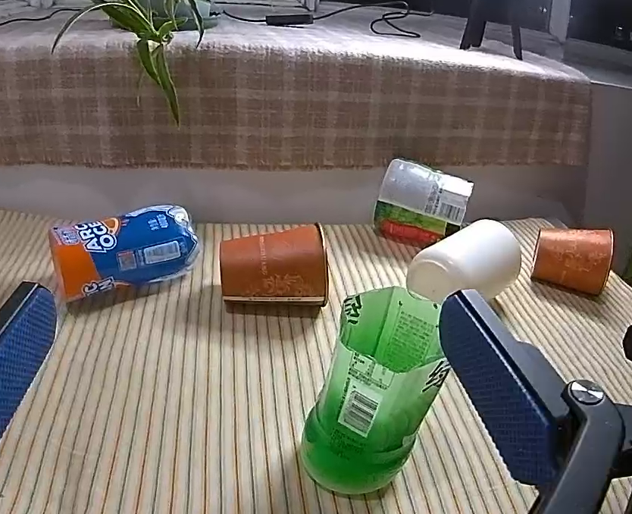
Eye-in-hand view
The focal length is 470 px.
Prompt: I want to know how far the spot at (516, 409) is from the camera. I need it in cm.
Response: 8.0

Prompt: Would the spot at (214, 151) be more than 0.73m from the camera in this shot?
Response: nope

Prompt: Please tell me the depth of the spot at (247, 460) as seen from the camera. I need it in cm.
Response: 27.6

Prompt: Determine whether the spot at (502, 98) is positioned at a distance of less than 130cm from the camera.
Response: yep

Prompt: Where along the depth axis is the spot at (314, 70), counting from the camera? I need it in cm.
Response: 45.8

